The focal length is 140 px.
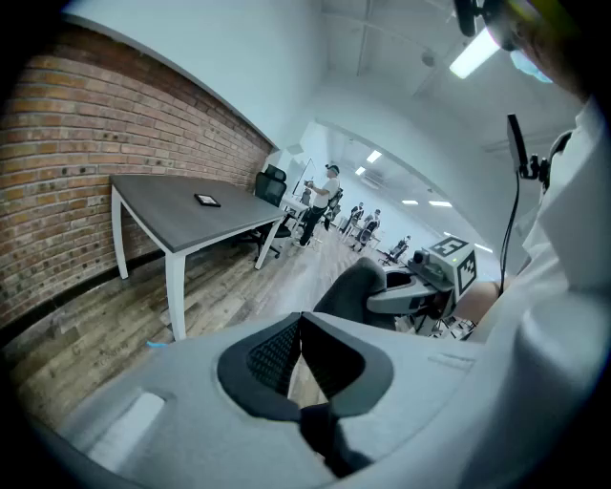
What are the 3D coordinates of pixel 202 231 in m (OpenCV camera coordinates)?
(-0.408, -0.046, 0.510)

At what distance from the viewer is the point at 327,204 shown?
2.833m

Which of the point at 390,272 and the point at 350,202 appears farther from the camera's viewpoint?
the point at 350,202

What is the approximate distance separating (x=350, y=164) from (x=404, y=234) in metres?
3.219

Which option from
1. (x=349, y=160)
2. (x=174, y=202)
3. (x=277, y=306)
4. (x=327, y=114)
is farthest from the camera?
(x=349, y=160)

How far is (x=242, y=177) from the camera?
1.750 metres

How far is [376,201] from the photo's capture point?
4.825 meters

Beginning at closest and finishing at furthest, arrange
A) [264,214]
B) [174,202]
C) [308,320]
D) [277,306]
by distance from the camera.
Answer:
[308,320]
[174,202]
[264,214]
[277,306]

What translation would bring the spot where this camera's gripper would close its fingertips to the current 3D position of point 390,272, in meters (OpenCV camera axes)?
(0.135, -0.004, 0.106)

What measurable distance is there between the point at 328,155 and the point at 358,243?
3491 millimetres

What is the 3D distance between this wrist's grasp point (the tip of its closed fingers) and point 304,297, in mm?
1759

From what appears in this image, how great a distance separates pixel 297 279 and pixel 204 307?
1.252 m

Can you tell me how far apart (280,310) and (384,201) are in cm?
510.5

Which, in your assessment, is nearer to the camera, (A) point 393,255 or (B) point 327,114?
(B) point 327,114

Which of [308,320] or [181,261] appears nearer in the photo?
[308,320]

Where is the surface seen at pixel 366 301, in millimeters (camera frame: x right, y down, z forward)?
(79, 75, 169)

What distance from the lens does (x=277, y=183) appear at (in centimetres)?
204.4

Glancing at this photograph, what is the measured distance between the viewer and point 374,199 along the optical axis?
482.6 cm

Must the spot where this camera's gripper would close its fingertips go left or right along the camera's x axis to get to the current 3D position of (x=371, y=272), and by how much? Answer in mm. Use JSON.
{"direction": "right", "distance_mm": 75}

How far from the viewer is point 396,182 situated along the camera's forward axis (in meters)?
4.451

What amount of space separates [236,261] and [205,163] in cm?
115.2

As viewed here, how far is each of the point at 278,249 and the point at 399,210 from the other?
4684mm

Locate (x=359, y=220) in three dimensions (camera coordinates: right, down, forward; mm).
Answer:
(2025, -843, 5100)

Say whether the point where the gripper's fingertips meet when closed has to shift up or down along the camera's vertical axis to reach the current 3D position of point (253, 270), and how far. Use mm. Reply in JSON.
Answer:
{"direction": "down", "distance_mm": 294}

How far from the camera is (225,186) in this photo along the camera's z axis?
1267mm

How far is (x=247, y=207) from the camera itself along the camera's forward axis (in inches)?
40.42

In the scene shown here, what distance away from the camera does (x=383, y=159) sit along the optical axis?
3.826 meters
